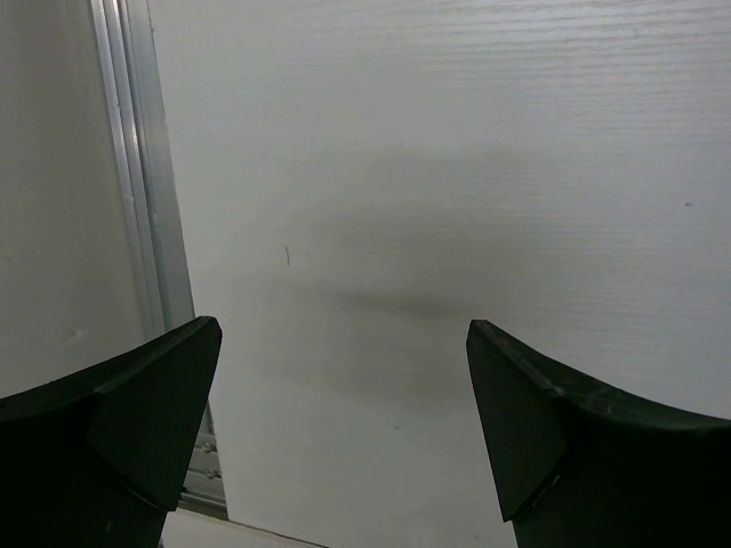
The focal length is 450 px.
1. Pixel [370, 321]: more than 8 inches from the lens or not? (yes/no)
Yes
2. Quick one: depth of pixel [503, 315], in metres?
0.268 metres
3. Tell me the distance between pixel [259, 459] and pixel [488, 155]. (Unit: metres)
0.289 metres
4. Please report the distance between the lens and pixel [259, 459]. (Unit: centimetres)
36.5 centimetres
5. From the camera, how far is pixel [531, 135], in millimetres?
232 millimetres
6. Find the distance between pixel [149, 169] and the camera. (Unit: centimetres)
33.0 centimetres
